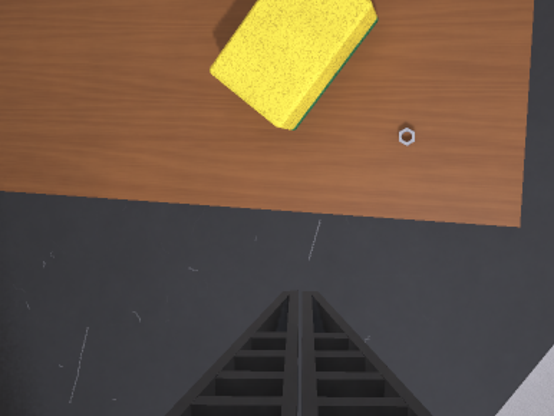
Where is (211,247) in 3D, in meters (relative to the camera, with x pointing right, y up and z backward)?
(-0.045, -0.027, -0.378)

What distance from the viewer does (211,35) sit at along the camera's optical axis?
14.37 inches

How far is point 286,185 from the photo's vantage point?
14.11 inches

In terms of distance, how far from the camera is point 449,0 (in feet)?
1.048

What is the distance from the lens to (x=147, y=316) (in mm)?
397

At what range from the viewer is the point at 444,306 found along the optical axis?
336 millimetres

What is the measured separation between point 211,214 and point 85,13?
0.566ft

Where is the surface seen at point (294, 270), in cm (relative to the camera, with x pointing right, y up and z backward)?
(1.2, -4.1, -36.2)

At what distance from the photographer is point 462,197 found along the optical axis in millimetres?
327

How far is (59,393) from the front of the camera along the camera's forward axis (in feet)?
1.389

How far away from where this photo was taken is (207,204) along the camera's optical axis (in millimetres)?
376
